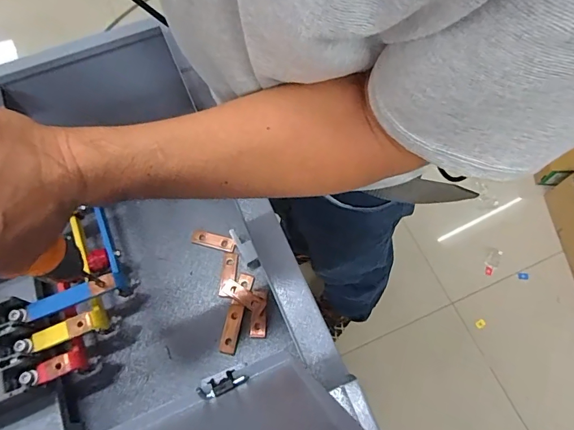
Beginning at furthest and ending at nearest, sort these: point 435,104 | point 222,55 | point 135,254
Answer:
point 135,254 > point 222,55 > point 435,104

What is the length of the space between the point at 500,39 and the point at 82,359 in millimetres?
492

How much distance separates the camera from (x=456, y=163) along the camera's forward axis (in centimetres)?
24.8

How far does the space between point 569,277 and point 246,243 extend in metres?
1.09

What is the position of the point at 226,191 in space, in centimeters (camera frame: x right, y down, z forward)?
(-4.1, -1.7, 29.2)

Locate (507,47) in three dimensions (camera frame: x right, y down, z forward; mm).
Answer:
(86, -66, 165)

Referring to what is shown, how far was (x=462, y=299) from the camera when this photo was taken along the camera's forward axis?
122.0 centimetres

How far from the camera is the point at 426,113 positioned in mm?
221

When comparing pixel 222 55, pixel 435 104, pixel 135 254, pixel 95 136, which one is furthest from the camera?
pixel 135 254

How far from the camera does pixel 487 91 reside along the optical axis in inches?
7.27

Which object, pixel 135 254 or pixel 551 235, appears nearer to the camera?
pixel 135 254

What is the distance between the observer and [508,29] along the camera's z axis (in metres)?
0.16

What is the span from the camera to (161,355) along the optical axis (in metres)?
0.53

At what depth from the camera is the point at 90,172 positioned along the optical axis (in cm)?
25.9

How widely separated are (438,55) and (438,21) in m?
0.02

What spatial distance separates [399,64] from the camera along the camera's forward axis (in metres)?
0.22

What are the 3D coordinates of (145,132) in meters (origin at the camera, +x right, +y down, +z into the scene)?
(-0.089, -0.052, 0.266)

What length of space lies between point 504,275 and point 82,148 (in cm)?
126.3

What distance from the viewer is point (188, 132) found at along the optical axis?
271 millimetres

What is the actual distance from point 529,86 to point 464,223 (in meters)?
1.17

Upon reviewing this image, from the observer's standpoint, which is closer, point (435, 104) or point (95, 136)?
point (435, 104)

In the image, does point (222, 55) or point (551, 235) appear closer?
point (222, 55)

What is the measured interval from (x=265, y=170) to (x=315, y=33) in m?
0.11
